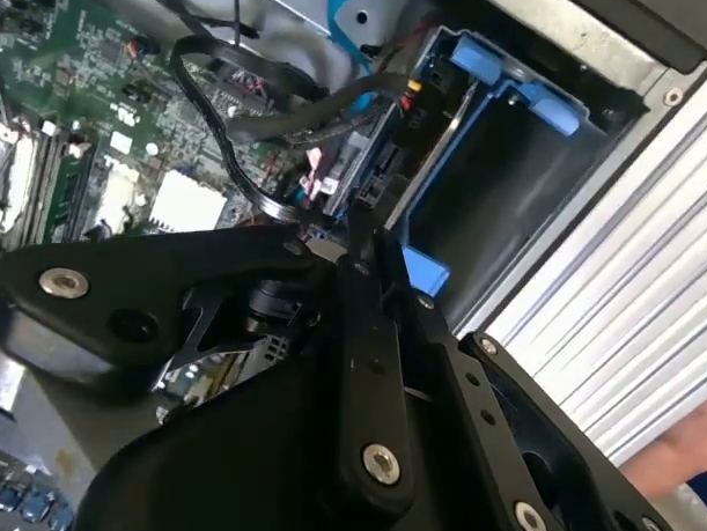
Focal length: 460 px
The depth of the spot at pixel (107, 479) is 5.5 cm.
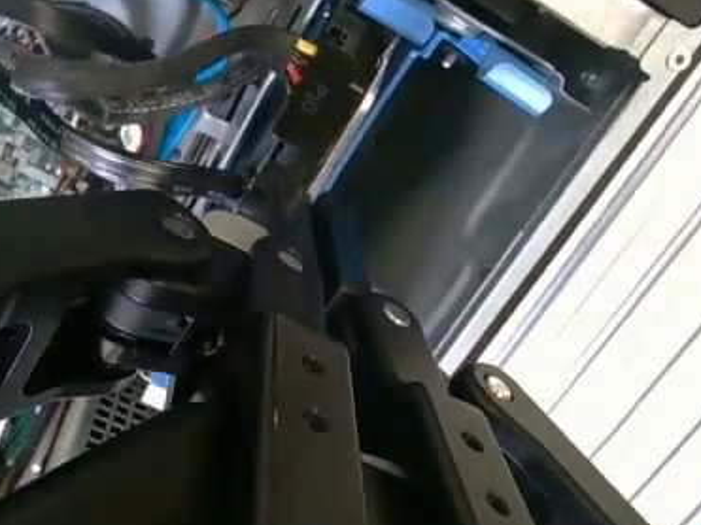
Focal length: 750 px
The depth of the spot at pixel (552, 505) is 10.6 cm.
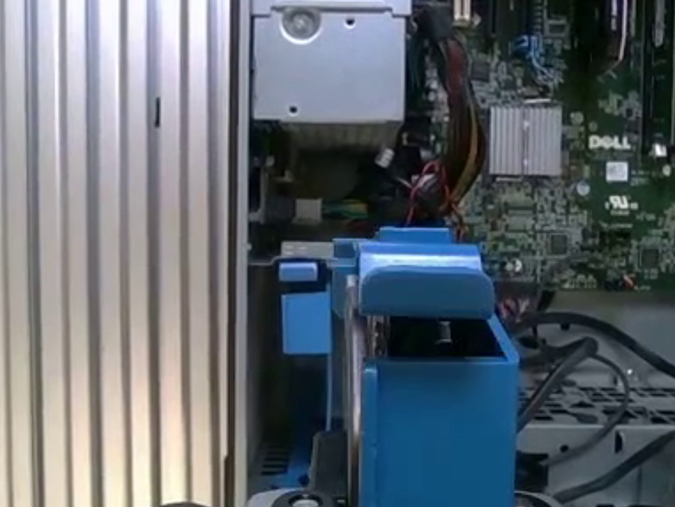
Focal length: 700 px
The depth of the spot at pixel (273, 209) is 31.6 cm.
